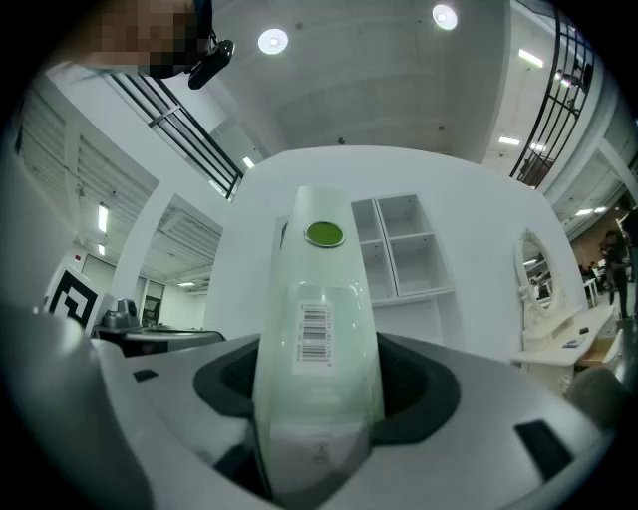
[request] Guess how far pixel (186,306) is from the lens. (Unit: cm) Digits only.
[reply] 363
[request] How far does pixel (422,258) lie from the point of view of this shot? (Unit: cm) Digits only.
[reply] 88
[request] Am I right that pixel (370,166) is closer to the camera than pixel (251,286), or not? Reply YES or NO.
[reply] NO
[request] How much distance lies between pixel (275,210) and pixel (186,306), point to point? (Unit: cm) Digits only.
[reply] 468
